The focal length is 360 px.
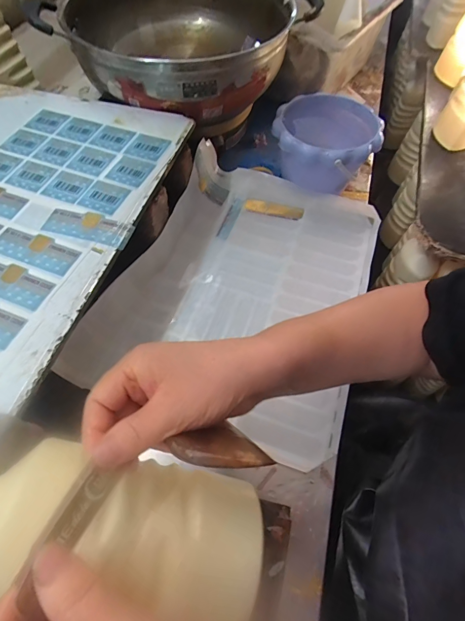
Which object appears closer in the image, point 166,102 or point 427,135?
point 166,102

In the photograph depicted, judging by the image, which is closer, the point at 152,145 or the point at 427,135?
the point at 152,145

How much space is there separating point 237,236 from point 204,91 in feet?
0.641

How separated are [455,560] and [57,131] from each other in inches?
23.06

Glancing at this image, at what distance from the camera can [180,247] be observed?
0.515 meters

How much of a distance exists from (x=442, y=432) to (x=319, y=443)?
151 millimetres

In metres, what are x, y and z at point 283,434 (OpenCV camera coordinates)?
(0.058, 0.139, 0.399)

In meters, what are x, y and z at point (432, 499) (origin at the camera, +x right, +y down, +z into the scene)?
(0.133, 0.126, 0.236)

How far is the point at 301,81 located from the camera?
2.214 ft

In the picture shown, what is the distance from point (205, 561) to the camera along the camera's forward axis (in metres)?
0.226

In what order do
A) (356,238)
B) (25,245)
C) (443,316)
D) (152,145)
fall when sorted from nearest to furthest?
(443,316), (25,245), (152,145), (356,238)

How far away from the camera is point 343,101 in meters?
0.541

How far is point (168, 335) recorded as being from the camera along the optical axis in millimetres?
452

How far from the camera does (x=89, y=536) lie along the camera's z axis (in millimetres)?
216

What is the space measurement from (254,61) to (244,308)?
0.313 m

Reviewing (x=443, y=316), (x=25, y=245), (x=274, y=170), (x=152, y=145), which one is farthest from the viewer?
(x=274, y=170)

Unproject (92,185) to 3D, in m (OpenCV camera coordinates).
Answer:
(-0.162, -0.144, 0.411)

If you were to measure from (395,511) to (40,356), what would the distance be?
1.009 ft

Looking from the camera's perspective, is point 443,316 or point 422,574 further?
point 443,316

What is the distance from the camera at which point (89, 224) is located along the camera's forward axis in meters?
0.380

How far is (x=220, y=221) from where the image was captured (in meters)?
0.562

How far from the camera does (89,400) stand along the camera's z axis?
0.753 ft

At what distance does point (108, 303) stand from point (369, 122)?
45.4cm
